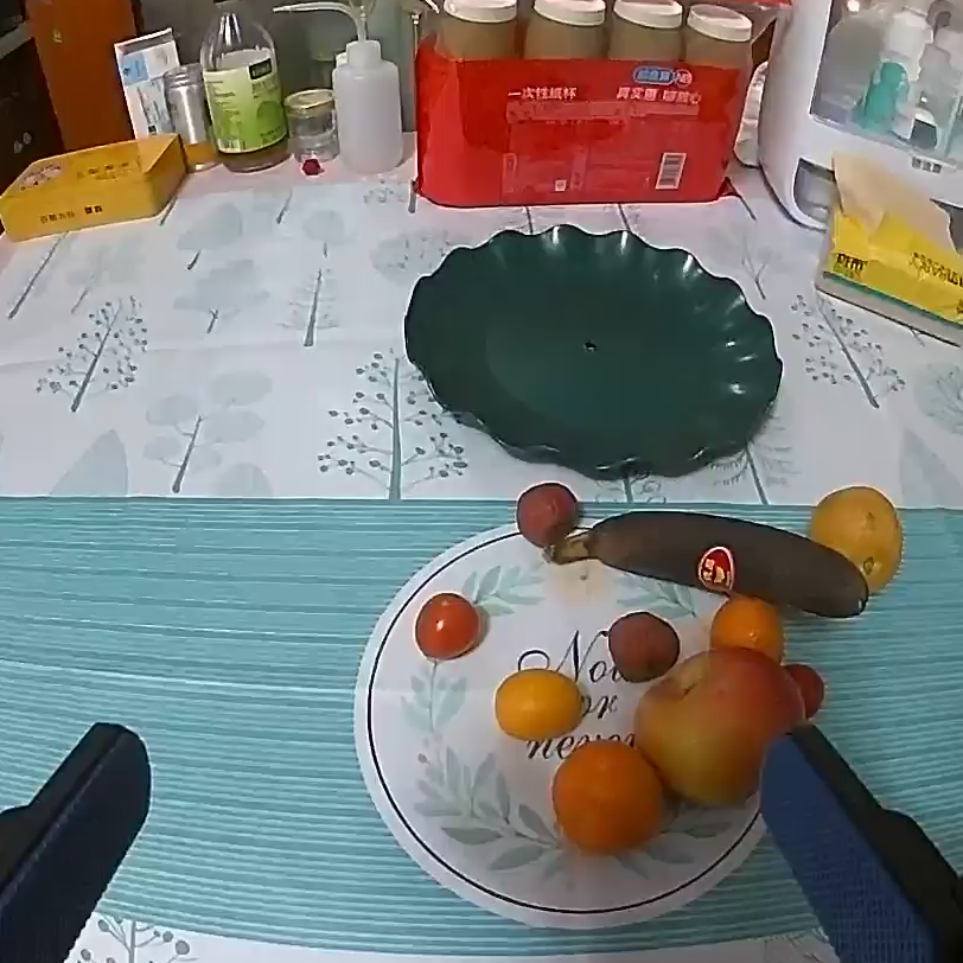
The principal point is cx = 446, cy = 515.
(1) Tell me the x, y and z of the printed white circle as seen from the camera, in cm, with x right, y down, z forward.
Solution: (0.6, 11.4, 29.6)
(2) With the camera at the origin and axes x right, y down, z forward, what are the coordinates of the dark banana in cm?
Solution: (12.4, 1.2, 31.7)
